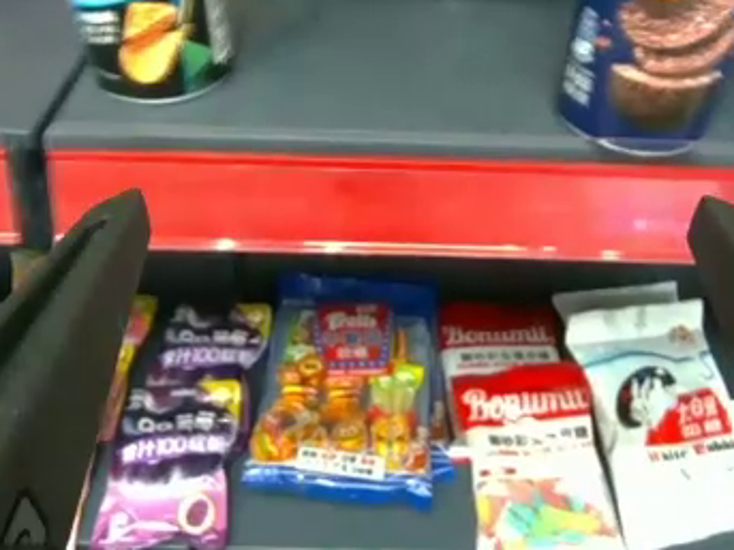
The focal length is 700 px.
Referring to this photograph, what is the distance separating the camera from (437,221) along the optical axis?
0.285 metres

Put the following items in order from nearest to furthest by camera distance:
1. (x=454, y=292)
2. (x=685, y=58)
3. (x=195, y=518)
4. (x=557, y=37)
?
(x=685, y=58)
(x=557, y=37)
(x=195, y=518)
(x=454, y=292)

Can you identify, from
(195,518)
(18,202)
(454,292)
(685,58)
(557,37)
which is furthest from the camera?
(454,292)

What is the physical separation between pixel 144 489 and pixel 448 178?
0.449 m

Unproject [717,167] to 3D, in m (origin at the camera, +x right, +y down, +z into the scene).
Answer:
(0.141, -0.043, 0.279)

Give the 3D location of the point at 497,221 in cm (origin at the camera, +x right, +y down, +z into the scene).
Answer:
(5.3, -2.2, 28.4)

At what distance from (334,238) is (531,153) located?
86mm

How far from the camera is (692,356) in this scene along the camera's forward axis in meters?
0.659

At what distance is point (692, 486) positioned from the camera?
60.3 centimetres

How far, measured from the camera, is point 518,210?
0.282 meters

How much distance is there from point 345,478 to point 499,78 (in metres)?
0.385

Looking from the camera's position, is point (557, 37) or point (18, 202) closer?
point (18, 202)

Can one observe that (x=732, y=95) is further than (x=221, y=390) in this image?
No

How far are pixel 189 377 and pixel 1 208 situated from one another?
0.402 metres

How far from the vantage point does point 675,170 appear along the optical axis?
0.277 m

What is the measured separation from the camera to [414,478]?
1.951ft

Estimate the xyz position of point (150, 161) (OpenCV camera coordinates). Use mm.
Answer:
(-87, -46, 281)

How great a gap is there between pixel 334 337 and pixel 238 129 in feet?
1.354

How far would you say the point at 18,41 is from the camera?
1.125 feet

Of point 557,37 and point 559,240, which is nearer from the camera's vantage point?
point 559,240

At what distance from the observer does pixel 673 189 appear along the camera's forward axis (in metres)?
0.278

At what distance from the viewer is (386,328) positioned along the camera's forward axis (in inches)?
27.16

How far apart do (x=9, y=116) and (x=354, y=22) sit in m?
0.171
